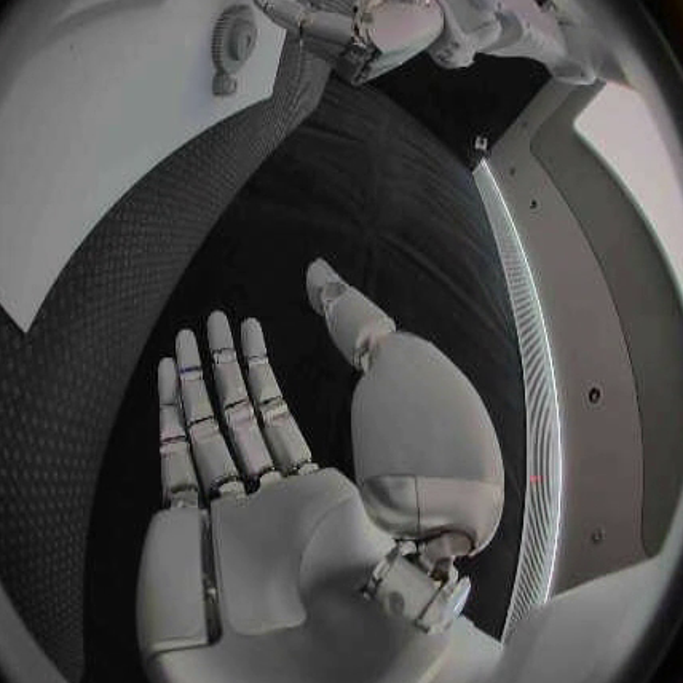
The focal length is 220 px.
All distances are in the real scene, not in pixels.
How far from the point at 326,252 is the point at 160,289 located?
0.840ft

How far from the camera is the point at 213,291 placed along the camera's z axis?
0.258 metres

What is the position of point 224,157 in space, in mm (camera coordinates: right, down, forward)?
(-149, -197, 214)

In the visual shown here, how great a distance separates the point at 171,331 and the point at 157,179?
0.157 metres

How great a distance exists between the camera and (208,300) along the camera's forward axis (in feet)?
0.828

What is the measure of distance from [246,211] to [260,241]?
2.37 inches

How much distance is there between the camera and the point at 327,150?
1.455ft

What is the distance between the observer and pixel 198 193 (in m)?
0.195

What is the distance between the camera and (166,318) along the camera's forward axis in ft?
0.713

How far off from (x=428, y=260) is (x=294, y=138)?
0.396 m

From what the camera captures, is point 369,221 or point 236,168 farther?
point 369,221

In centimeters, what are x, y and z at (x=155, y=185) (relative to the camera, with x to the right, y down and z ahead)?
(-15.6, -11.0, 11.9)

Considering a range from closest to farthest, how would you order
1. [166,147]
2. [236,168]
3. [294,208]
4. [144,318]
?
[166,147]
[144,318]
[236,168]
[294,208]

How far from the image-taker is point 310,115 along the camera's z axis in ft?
1.564

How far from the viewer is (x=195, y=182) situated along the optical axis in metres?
0.179

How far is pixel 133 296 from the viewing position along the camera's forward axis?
14.2 cm

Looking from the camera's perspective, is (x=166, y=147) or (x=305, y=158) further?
(x=305, y=158)
